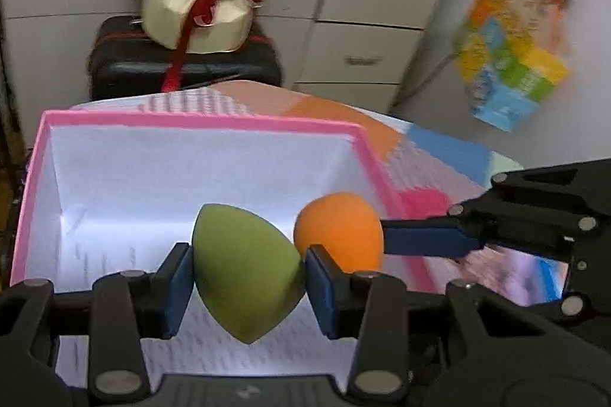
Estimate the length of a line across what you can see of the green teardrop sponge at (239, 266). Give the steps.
Real size ≈ 3.5 cm
Edge pixels: (204, 302), (277, 229)
Apparent size = sqrt((277 - 204)^2 + (302 - 229)^2) = 103 px
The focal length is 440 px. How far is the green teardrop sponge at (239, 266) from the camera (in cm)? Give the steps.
Distance from the camera = focal length * real size / apparent size = 440 * 3.5 / 103 = 15.0 cm
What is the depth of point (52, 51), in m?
0.888
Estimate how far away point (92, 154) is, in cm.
27.4
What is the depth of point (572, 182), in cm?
14.9
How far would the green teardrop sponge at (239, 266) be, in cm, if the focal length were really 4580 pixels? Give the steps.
Distance from the camera = focal length * real size / apparent size = 4580 * 3.5 / 103 = 155.6 cm
